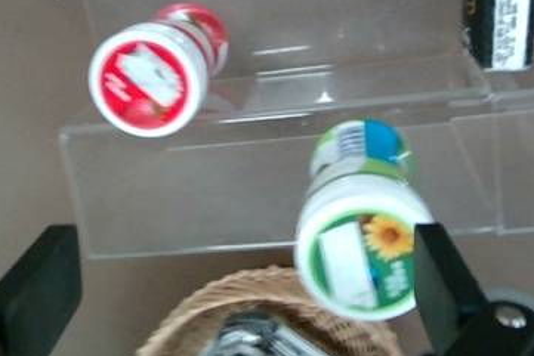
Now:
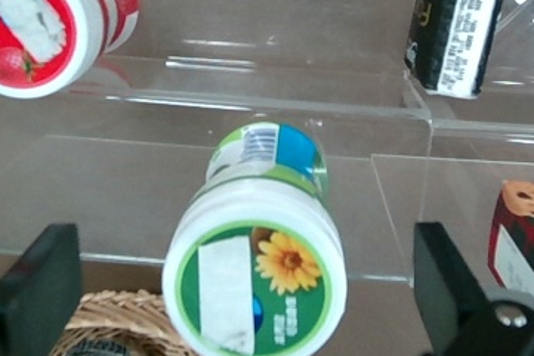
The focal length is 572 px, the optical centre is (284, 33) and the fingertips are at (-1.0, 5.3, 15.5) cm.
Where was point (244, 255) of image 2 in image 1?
[355, 236]
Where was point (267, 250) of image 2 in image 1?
[371, 229]
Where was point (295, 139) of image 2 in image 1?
[378, 132]
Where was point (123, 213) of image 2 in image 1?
[251, 210]
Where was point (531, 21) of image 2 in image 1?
out of view
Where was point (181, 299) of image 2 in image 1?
[315, 273]
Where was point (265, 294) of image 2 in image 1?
[376, 262]
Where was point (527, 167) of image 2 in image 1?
out of view
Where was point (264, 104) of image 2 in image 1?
[347, 105]
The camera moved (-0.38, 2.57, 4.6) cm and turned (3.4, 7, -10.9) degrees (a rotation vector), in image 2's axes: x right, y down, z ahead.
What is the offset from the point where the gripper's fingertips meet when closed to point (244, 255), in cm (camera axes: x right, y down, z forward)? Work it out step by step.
Match in image 1: (355, 236)
Lens distortion: small
Without the rotation = (355, 236) rotated by (-3.4, -7, 10.9) degrees = (242, 277)
Shift in y = 277 - 255 = 22 px
Pixels from centre = 277 - 33 = 244 px
Depth = (focal length * move down - pixels from centre * move ahead) / shift = (572 * 2.57 - 244 * 4.6) / 22 = (1470.04 - 1122.4) / 22 = 347.64 / 22 = 15.8 cm
Right of the camera = (x - centre x) * depth / focal length = (244 - 284) * 15.8 / 572 = -1.1 cm
Down from the camera = (y - centre y) * depth / focal length = (255 - 33) * 15.8 / 572 = 6.1 cm
From the fingertips = (right, down, depth) - fingertips = (-1.1, 6.1, 15.8) - (-1.0, 5.3, 15.5) = (-0.1, 0.8, 0.3) cm
Would the fingertips close on that exact spot? yes
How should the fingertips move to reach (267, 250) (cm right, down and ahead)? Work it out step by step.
Match in image 1: (371, 229)
Lens distortion: small
Without the rotation = (371, 229) rotated by (-3.4, -7, 10.9) degrees = (260, 273)
Shift in y = 273 - 250 = 23 px
Pixels from centre = 273 - 33 = 240 px
Depth = (focal length * move down - pixels from centre * move ahead) / shift = (572 * 2.57 - 240 * 4.6) / 23 = (1470.04 - 1104) / 23 = 366.04 / 23 = 15.9 cm
Right of the camera = (x - centre x) * depth / focal length = (267 - 284) * 15.9 / 572 = -0.5 cm
Down from the camera = (y - centre y) * depth / focal length = (250 - 33) * 15.9 / 572 = 6.0 cm
From the fingertips = (right, down, depth) - fingertips = (-0.5, 6.0, 15.9) - (-1.0, 5.3, 15.5) = (0.5, 0.7, 0.4) cm
Would the fingertips close on that exact spot? maybe
